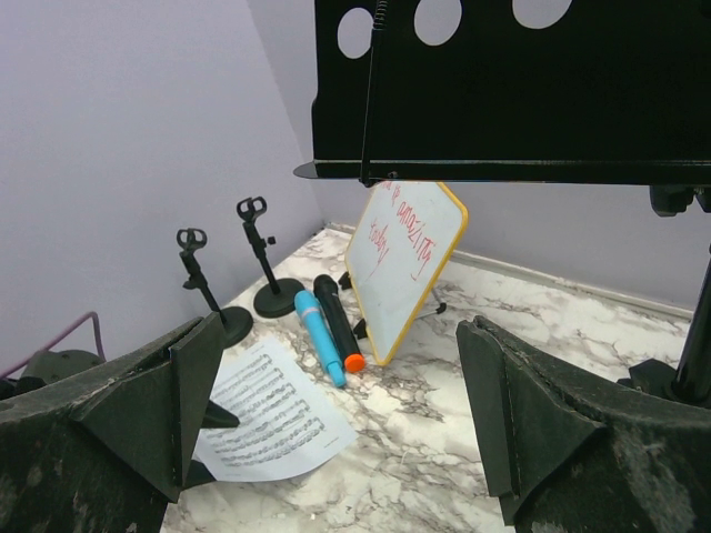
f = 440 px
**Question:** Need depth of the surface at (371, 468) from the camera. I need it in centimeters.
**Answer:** That's 57.6 centimeters.

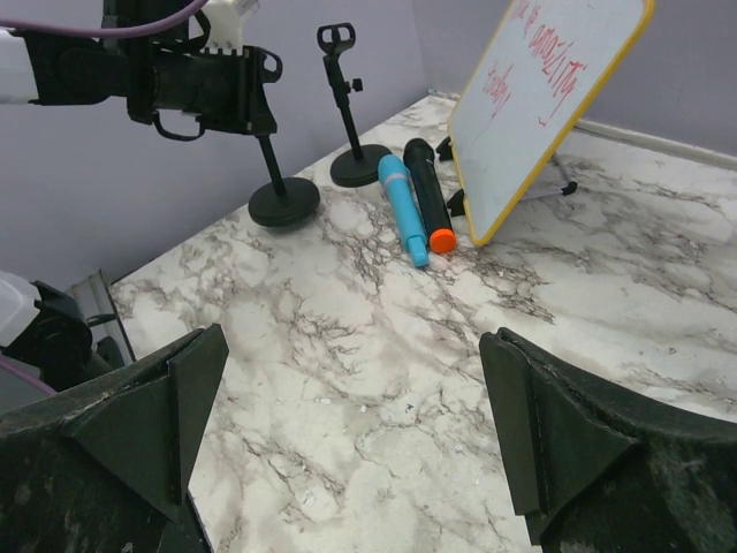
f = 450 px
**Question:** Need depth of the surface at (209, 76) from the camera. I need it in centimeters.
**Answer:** That's 46.9 centimeters.

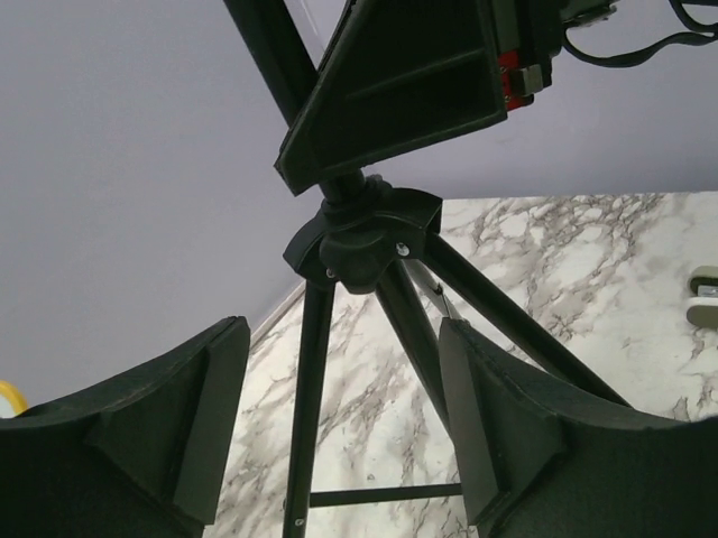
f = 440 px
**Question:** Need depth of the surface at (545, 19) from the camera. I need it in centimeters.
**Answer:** That's 14.1 centimeters.

